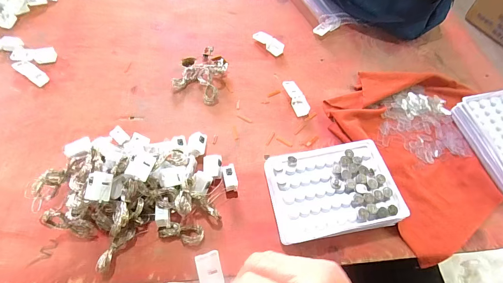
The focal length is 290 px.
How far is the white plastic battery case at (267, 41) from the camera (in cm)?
45.8
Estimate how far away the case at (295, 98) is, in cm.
40.2
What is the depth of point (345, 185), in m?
0.306
